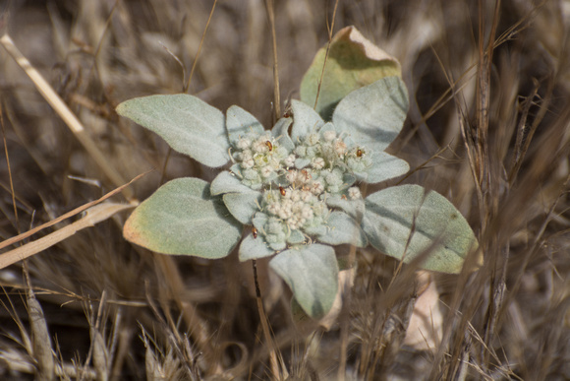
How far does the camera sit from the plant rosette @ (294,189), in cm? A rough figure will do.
21
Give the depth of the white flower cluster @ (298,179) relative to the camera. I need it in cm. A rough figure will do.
21
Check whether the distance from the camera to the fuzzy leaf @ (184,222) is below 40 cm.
Yep
